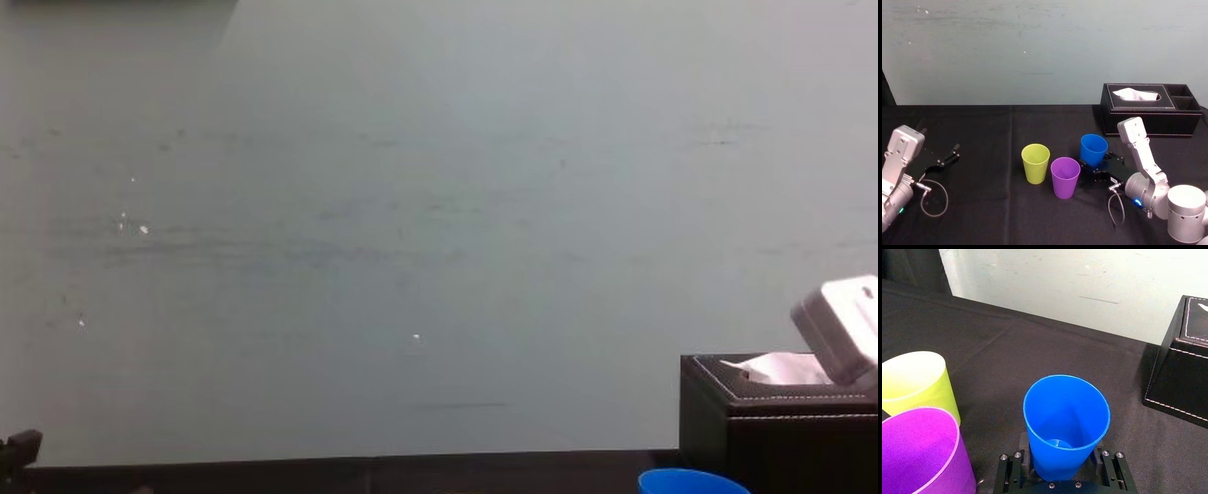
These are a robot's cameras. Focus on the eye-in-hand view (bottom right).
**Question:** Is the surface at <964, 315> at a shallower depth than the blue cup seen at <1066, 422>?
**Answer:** nope

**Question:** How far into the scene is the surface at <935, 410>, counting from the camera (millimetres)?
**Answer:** around 143 millimetres

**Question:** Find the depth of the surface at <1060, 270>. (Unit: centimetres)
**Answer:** around 60.8 centimetres

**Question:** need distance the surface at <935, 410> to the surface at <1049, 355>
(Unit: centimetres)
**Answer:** around 20.6 centimetres

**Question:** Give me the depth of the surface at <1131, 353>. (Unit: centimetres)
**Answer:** around 32.5 centimetres

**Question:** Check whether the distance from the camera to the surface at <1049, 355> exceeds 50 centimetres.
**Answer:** nope

